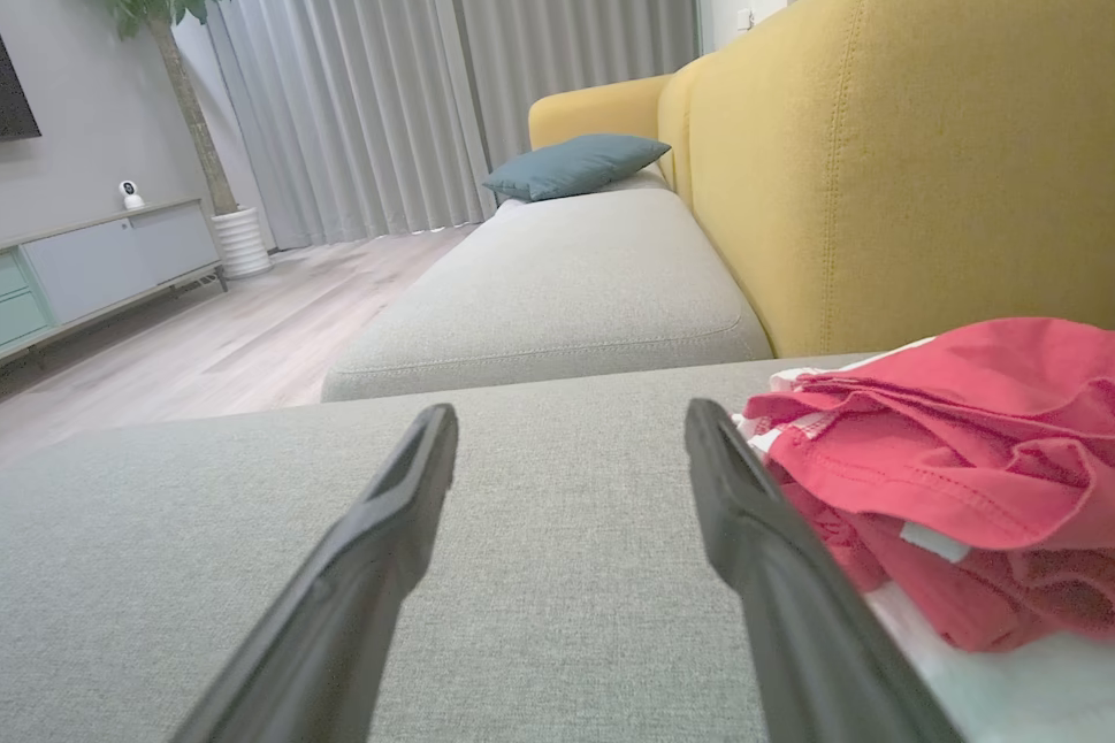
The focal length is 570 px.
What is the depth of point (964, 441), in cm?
16.8
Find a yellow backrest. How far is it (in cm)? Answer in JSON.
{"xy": [928, 135], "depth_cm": 46.4}
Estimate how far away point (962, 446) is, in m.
0.17
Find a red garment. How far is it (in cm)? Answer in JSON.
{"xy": [1030, 434], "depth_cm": 15.6}
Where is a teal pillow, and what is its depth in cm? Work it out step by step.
Pixel: (575, 166)
Edges: (497, 192), (657, 141)
Size in the image = sqrt((657 - 497)**2 + (192 - 141)**2) = 168 px
Actual size ~ 53.4 cm
Depth = focal length * actual size / size in the image = 570 * 53.4 / 168 = 181.2 cm
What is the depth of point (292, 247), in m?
4.10
